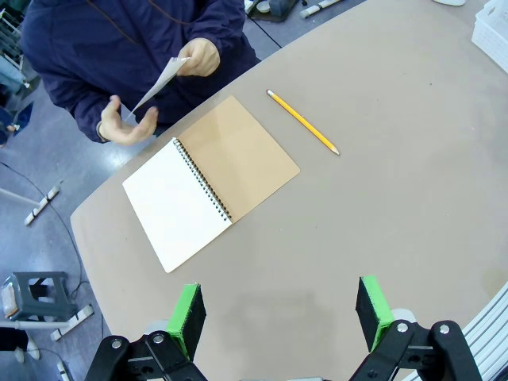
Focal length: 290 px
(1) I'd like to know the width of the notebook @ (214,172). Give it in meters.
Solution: Roughly 0.281 m.
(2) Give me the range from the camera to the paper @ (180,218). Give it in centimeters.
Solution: About 48.2 cm.
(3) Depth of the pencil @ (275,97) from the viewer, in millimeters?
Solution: About 495 mm.
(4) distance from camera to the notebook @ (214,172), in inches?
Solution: I'd estimate 19.4 in.
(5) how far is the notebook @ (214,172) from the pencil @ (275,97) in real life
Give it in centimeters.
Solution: My estimate is 17.4 cm.
